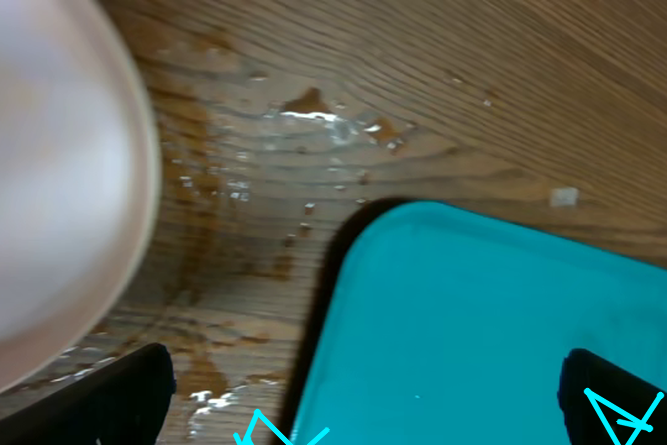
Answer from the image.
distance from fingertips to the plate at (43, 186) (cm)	15
